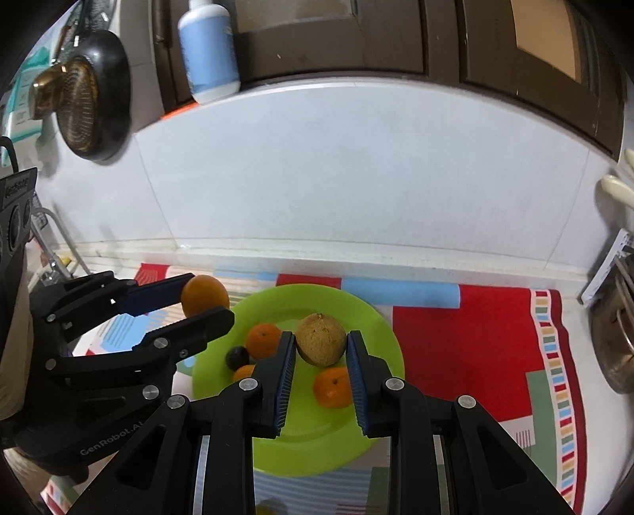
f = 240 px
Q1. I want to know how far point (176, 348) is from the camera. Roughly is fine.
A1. The range from the camera to point (176, 348) is 10 cm.

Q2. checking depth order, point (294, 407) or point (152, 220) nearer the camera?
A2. In the depth comparison of point (294, 407) and point (152, 220), the closer one is point (294, 407).

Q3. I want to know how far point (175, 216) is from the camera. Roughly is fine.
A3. The distance between the lens and point (175, 216) is 31 cm.

